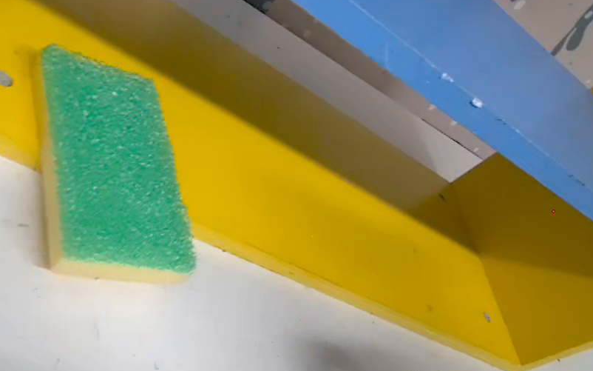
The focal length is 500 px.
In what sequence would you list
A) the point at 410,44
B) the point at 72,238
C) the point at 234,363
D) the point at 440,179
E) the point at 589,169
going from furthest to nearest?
1. the point at 440,179
2. the point at 589,169
3. the point at 234,363
4. the point at 410,44
5. the point at 72,238

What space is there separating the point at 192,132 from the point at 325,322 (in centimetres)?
14.6

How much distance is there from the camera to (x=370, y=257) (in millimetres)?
401

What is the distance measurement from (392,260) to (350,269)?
0.06 meters

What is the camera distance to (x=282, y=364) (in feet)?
0.94

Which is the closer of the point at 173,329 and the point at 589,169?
the point at 173,329

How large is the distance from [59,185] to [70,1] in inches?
6.27

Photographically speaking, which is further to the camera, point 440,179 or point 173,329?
point 440,179

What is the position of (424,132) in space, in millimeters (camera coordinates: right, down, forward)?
(142, -54, 683)

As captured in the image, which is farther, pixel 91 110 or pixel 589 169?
pixel 589 169

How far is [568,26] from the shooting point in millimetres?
725

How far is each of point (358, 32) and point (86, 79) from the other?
0.14 metres

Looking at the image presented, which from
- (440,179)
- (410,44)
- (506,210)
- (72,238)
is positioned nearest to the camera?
(72,238)

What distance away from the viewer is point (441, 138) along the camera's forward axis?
0.71 m

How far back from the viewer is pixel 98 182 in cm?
22.4

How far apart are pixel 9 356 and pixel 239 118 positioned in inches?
9.48

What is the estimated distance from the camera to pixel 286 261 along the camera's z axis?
0.33m

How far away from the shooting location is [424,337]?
1.367 feet

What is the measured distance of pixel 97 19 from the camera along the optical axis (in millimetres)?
323

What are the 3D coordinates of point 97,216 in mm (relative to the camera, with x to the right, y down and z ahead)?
(-89, 12, 212)

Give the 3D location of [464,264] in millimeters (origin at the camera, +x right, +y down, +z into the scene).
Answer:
(147, 72, 511)

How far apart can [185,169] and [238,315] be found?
0.09 m

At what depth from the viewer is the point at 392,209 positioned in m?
0.47
